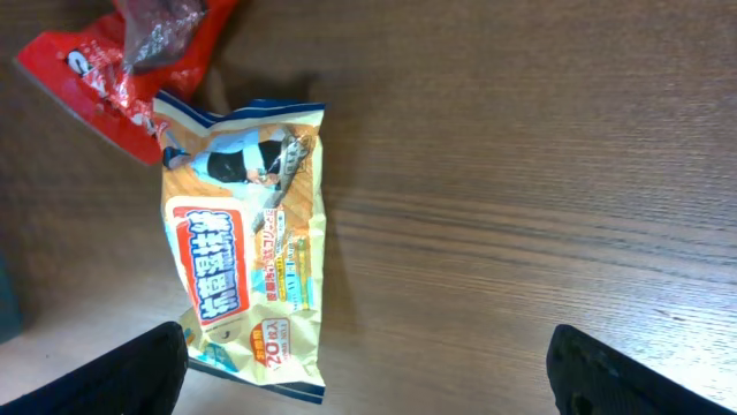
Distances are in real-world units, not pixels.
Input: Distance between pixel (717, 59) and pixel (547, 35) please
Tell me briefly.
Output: The distance separating pixel (717, 59) and pixel (547, 35) is roughly 7.8 cm.
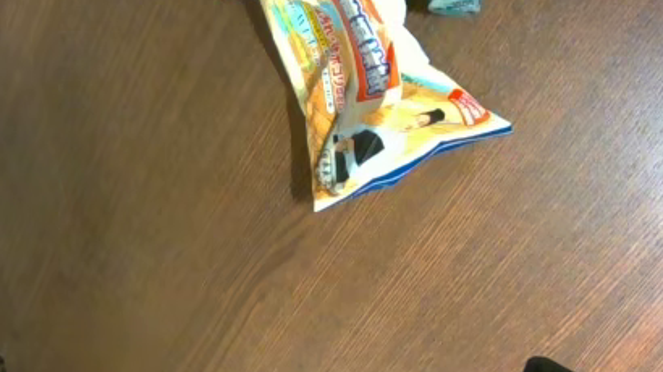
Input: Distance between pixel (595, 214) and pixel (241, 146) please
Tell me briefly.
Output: The distance separating pixel (595, 214) and pixel (241, 146) is roughly 24.7 cm.
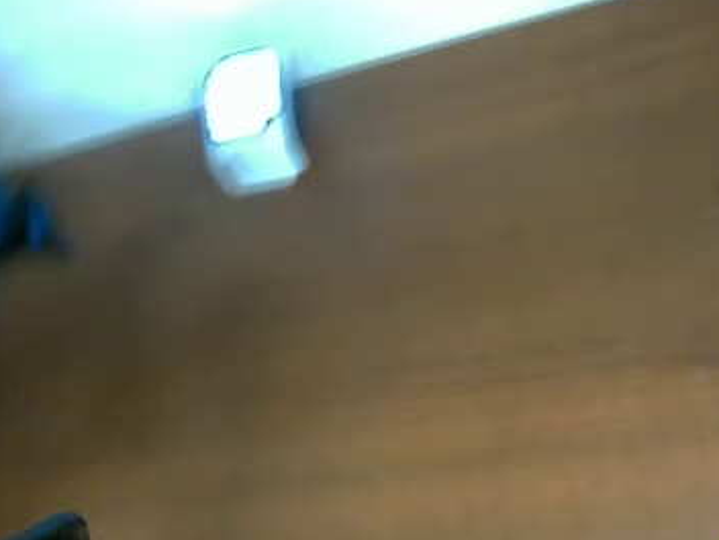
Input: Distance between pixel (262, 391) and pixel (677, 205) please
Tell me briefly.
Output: The distance separating pixel (262, 391) and pixel (677, 205) is roughly 42.3 cm.
